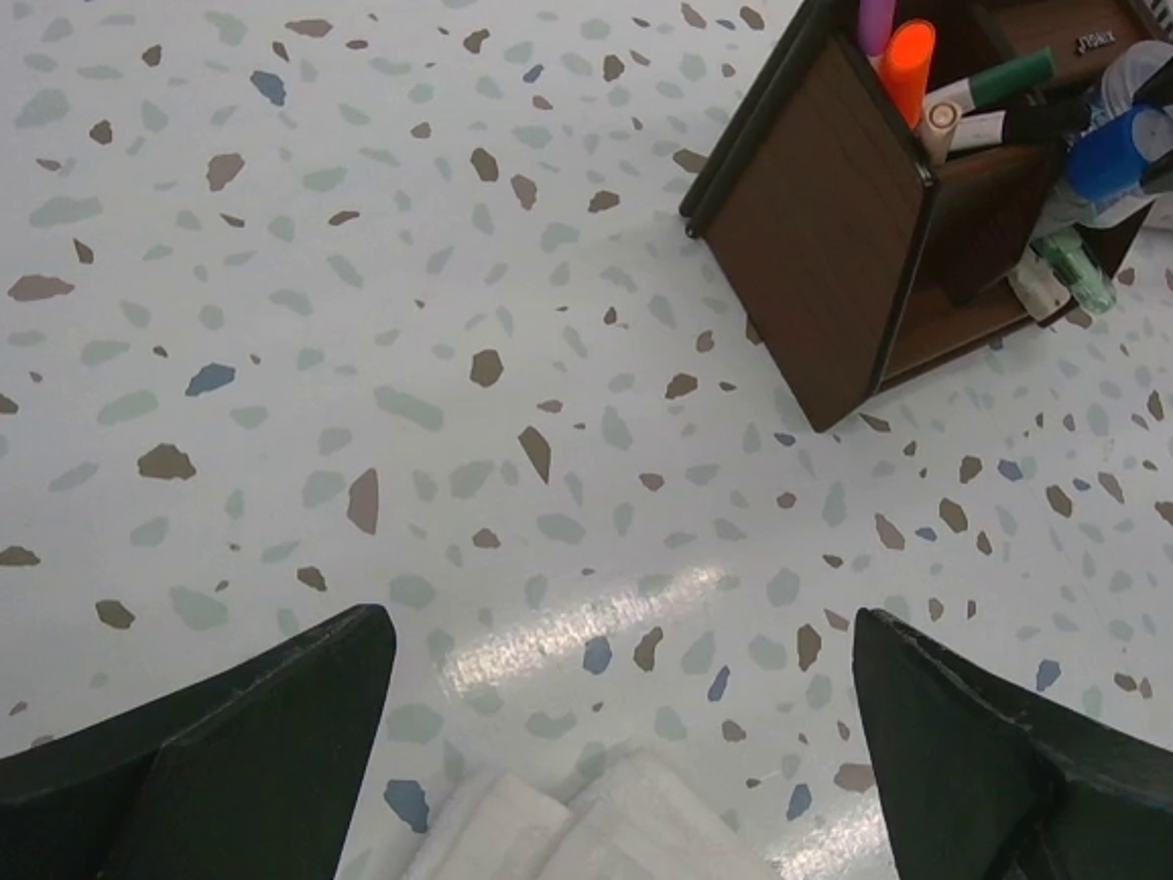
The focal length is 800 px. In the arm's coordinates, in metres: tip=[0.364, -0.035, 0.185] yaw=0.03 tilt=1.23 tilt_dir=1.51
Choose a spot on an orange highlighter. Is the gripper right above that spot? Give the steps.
Orange highlighter: at (905, 66)
Spot straight below the gripper: (517, 719)
Offset right in the picture ~ 0.107 m
Offset up in the picture ~ 0.212 m
Picture right, in the arm's axes = (cos(yaw), sin(yaw)) = (cos(0.03), sin(0.03)) = (1.000, 0.030)
Picture up, in the arm's axes = (-sin(yaw), cos(yaw)) = (-0.030, 1.000)
Move = offset right * picture right + offset up * picture up = 0.107 * (1.000, 0.030) + 0.212 * (-0.030, 1.000) = (0.101, 0.215) m
Goal = tip + move = (0.364, -0.035) + (0.101, 0.215) = (0.465, 0.180) m
Distance to move = sqrt(0.101**2 + 0.215**2) = 0.238 m
Lined up (within 0.02 m)? 0.238 >= 0.02, so no
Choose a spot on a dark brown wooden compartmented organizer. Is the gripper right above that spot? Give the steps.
Dark brown wooden compartmented organizer: at (865, 259)
Spot straight below the gripper: (517, 719)
Offset right in the picture ~ 0.118 m
Offset up in the picture ~ 0.173 m
Picture right, in the arm's axes = (cos(yaw), sin(yaw)) = (cos(0.03), sin(0.03)) = (1.000, 0.030)
Picture up, in the arm's axes = (-sin(yaw), cos(yaw)) = (-0.030, 1.000)
Move = offset right * picture right + offset up * picture up = 0.118 * (1.000, 0.030) + 0.173 * (-0.030, 1.000) = (0.113, 0.177) m
Goal = tip + move = (0.364, -0.035) + (0.113, 0.177) = (0.477, 0.142) m
Distance to move = sqrt(0.113**2 + 0.177**2) = 0.210 m
Lined up (within 0.02 m)? 0.210 >= 0.02, so no
